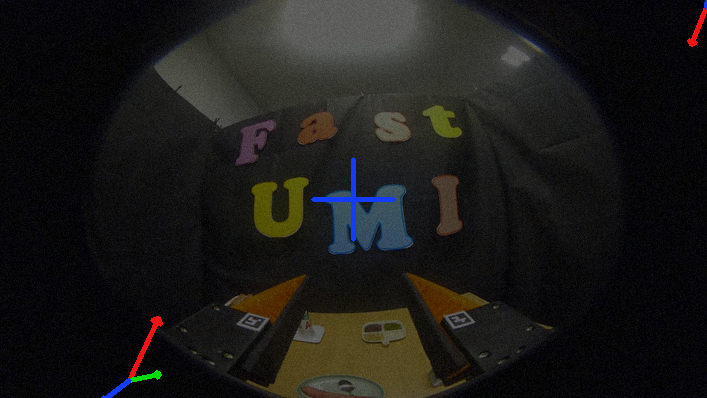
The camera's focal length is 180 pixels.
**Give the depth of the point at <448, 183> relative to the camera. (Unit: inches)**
I'd estimate 26.8 inches.

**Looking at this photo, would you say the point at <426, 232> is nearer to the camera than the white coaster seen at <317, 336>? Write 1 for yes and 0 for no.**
0

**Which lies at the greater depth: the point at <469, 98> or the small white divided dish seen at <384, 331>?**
That would be the point at <469, 98>.

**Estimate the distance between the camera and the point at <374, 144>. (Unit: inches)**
The point at <374, 144> sits about 27.2 inches away.

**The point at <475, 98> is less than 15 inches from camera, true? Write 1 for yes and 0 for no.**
0

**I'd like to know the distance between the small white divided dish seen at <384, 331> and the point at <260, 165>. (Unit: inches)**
~36.4 inches

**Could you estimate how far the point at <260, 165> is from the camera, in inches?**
28.1 inches from the camera.

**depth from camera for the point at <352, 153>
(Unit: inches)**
I'd say 27.2 inches.

